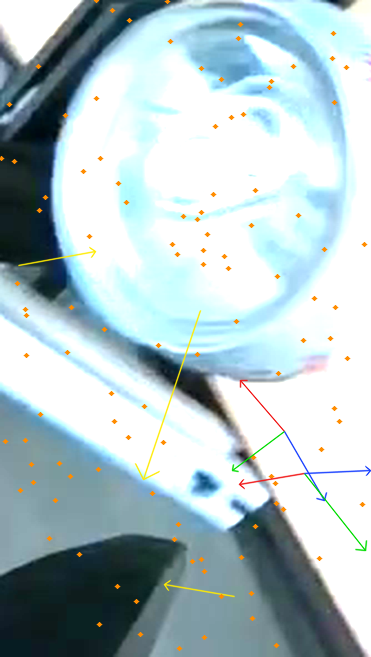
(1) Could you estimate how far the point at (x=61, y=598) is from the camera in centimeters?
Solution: about 10.0 cm
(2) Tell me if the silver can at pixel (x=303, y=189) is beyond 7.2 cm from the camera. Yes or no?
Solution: yes
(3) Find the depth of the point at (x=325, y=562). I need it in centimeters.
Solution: about 24.0 cm
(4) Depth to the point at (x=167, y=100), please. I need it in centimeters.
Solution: about 11.7 cm
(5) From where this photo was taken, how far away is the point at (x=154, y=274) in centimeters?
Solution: about 11.9 cm
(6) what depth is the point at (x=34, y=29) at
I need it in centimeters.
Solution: about 29.9 cm
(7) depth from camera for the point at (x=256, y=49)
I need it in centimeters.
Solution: about 11.0 cm
